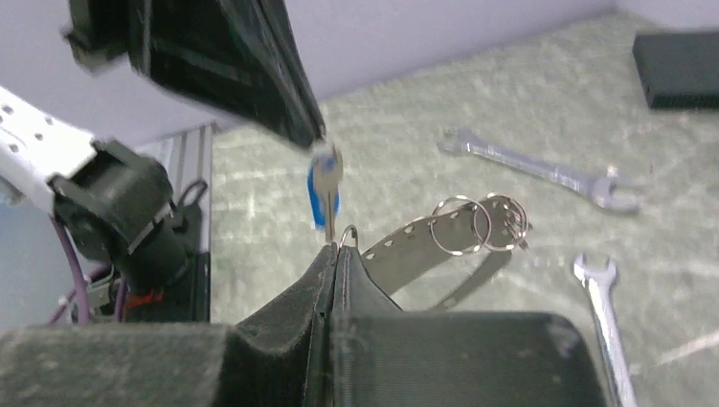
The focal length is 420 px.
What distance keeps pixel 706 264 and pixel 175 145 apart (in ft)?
2.16

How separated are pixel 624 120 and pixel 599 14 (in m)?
0.34

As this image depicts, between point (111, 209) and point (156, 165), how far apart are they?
6.1 centimetres

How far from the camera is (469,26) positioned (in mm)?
665

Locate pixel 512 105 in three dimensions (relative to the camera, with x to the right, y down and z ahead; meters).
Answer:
(0.203, -0.129, 0.549)

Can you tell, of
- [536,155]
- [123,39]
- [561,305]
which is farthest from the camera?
[536,155]

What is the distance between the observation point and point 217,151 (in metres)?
0.61

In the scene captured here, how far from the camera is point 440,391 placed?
30 millimetres

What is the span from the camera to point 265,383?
0.151 ft

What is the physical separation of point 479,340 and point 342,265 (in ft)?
0.29

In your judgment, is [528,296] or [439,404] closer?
[439,404]

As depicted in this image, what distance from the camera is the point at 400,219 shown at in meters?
0.44

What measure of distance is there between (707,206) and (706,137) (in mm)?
109

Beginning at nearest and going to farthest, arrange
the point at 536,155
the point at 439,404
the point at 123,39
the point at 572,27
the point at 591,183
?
1. the point at 439,404
2. the point at 123,39
3. the point at 591,183
4. the point at 536,155
5. the point at 572,27

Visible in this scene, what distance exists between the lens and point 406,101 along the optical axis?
60.5cm

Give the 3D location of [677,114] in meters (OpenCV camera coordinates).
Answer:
(0.366, -0.103, 0.475)

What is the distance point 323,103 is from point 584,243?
42.4 cm

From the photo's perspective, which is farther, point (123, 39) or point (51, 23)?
point (51, 23)

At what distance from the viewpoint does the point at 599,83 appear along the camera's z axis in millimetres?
548

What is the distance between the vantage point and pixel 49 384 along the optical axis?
0.03 m

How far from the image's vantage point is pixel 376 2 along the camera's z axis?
60.0cm

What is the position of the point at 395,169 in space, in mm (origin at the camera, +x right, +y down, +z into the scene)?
(44, -41, 502)

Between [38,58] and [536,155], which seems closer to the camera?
[536,155]
